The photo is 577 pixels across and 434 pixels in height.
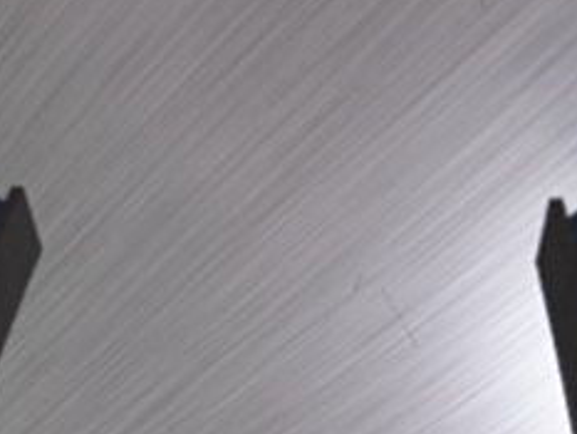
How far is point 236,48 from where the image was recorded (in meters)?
0.22

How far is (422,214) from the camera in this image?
0.23 meters

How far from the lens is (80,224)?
0.25 m

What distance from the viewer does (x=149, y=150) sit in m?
0.24

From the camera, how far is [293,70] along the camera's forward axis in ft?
0.72

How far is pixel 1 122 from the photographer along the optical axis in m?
0.24

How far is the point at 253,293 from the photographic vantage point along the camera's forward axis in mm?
249

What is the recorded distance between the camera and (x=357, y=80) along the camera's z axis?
0.22 meters
